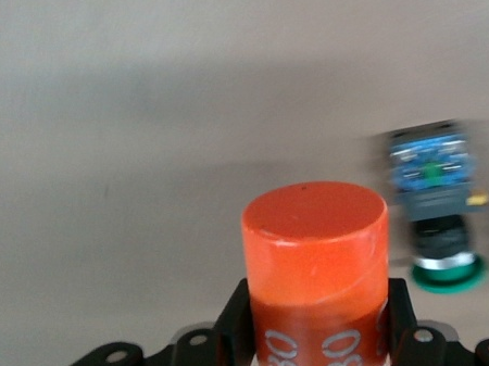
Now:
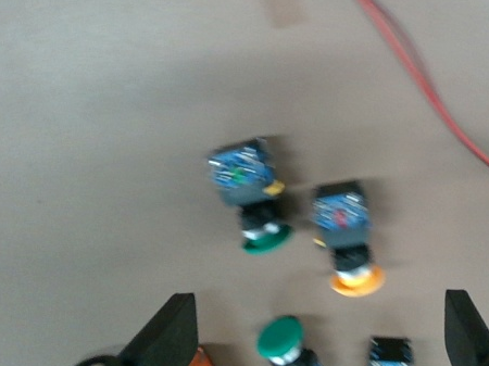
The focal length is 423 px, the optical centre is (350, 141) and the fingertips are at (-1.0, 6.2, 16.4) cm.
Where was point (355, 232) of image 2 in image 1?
out of view
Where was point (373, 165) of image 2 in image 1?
out of view
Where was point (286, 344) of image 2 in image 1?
out of view
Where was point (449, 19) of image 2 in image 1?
out of view
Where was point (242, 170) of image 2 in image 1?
[439, 167]
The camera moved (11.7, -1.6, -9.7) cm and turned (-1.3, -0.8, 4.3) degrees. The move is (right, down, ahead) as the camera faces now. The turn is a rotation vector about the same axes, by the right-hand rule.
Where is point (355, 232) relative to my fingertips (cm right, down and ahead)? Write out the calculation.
Match in image 1: out of view, so can't triangulate
Depth by eye ≈ 29.4 cm
Right of the camera = (x − centre x) × depth / focal length = (355 − 350) × 29.4 / 423 = 0.3 cm
Down from the camera = (y − centre y) × depth / focal length = (232 − 141) × 29.4 / 423 = 6.3 cm
From the fingertips = (right, down, depth) − fingertips = (0.3, 6.3, 29.4) − (-1.0, 6.2, 16.4) = (1.3, 0.1, 13.0) cm
Would closing now pinch that exact spot? no
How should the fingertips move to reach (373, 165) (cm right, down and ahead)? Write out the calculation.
Match in image 1: out of view, so can't triangulate
Depth by eye ≈ 30.9 cm
Right of the camera = (x − centre x) × depth / focal length = (373 − 350) × 30.9 / 423 = 1.7 cm
Down from the camera = (y − centre y) × depth / focal length = (165 − 141) × 30.9 / 423 = 1.8 cm
From the fingertips = (right, down, depth) − fingertips = (1.7, 1.8, 30.9) − (-1.0, 6.2, 16.4) = (2.7, -4.4, 14.5) cm
Would closing now pinch that exact spot? no
